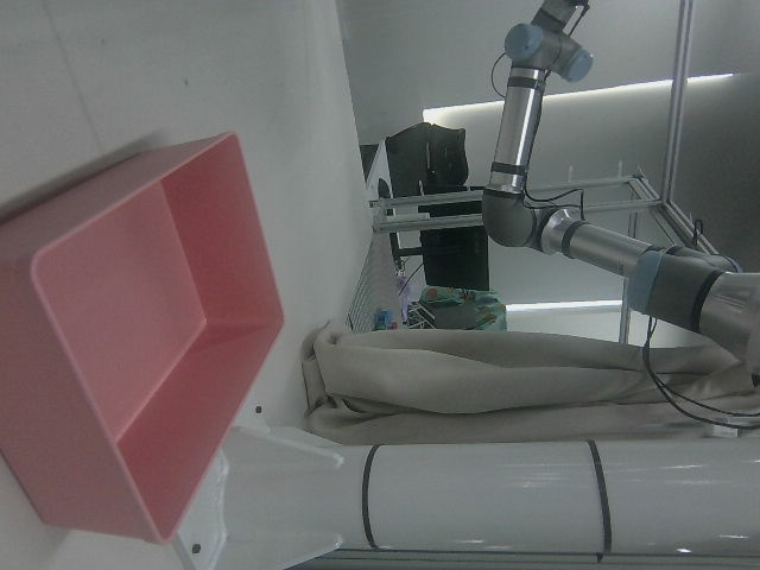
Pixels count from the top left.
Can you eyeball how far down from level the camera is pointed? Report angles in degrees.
10

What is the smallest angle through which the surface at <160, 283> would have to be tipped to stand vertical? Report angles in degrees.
89

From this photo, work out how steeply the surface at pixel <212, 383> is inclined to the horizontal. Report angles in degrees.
89

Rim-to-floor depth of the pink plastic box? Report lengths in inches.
3.9

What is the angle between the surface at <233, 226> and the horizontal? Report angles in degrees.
90

